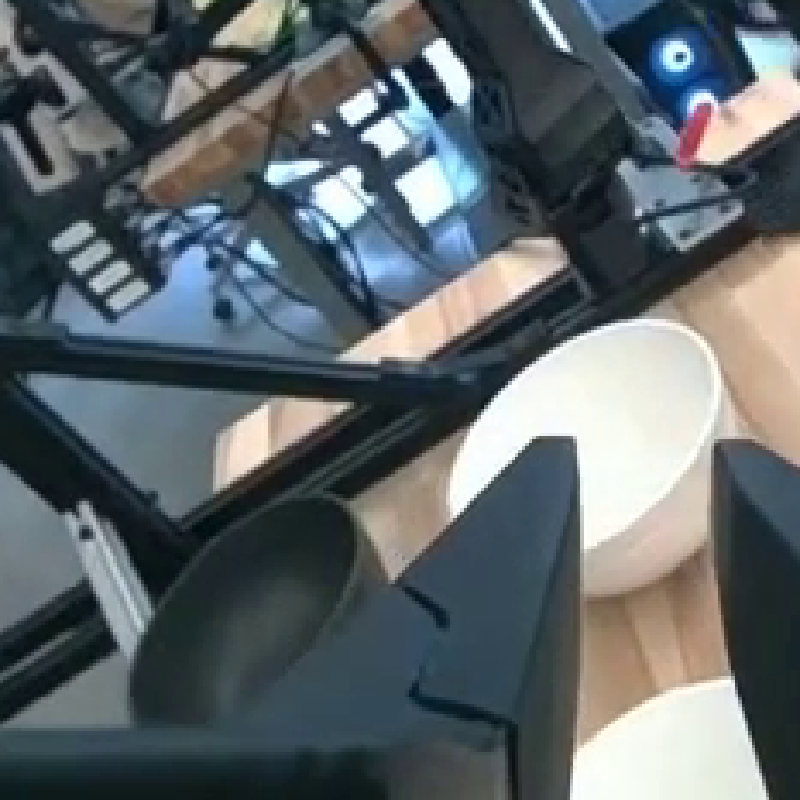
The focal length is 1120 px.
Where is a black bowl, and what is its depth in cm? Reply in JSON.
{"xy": [283, 575], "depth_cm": 63.9}
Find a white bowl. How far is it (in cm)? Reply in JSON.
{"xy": [619, 389], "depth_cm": 59.5}
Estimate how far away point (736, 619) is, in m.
0.098
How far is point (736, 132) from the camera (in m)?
0.805
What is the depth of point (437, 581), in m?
0.073
